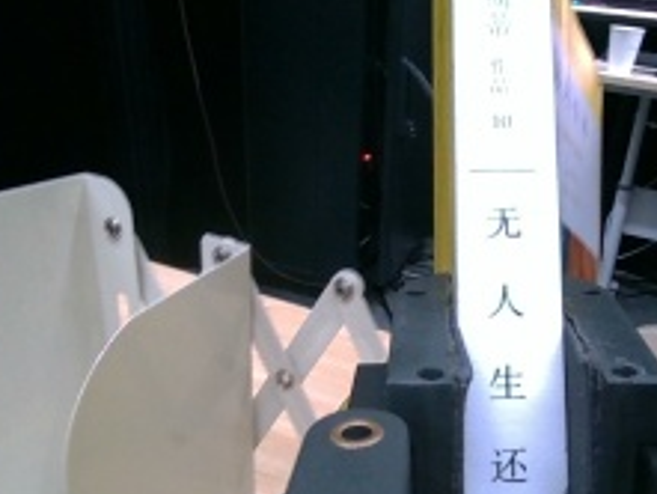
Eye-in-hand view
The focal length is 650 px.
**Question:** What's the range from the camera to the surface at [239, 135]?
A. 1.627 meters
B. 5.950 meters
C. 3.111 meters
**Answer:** A

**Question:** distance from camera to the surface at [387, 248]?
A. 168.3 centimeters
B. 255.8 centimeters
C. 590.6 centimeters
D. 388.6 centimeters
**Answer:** A

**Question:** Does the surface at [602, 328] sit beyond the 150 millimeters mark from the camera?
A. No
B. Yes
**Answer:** A

